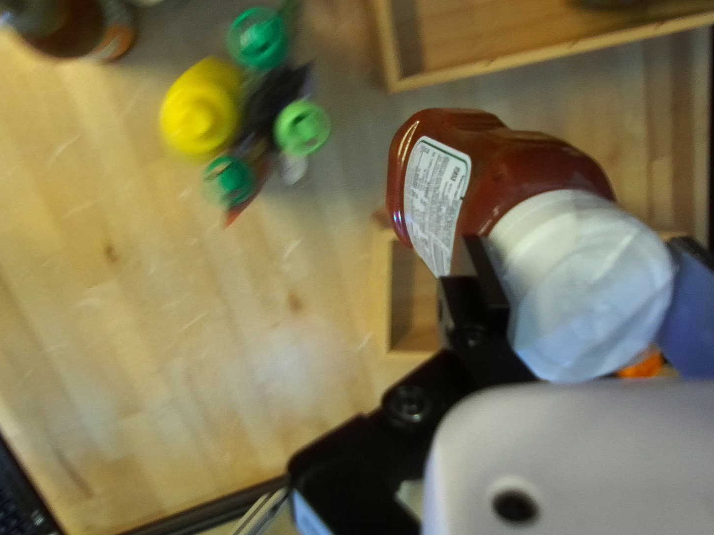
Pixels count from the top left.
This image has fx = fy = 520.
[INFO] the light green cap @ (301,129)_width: 1.4 inches.
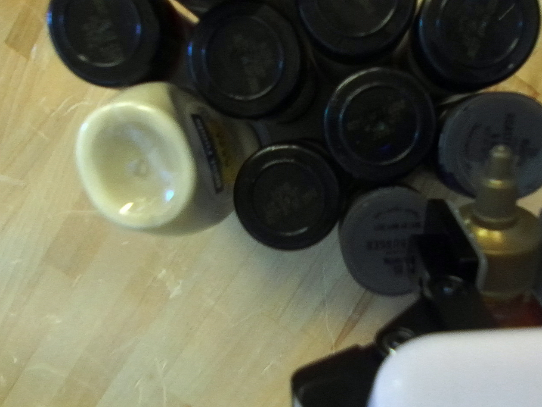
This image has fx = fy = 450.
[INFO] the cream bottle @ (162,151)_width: 2.4 inches.
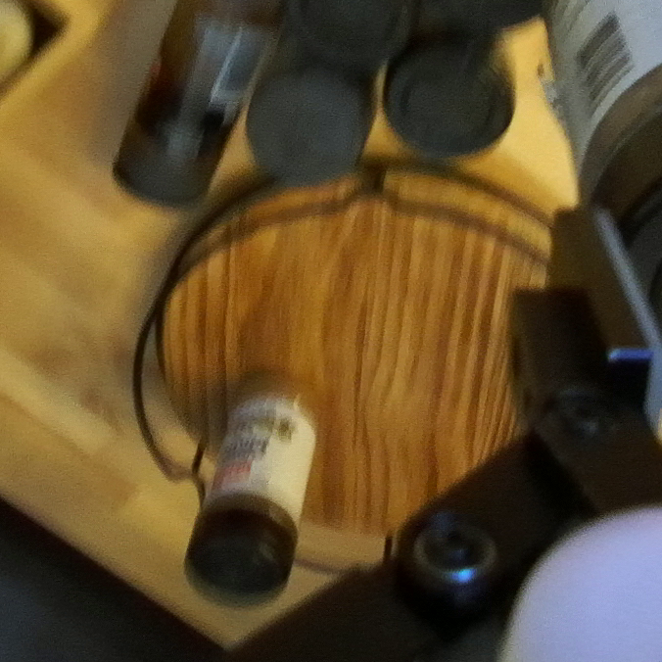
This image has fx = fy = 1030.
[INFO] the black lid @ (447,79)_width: 1.7 inches.
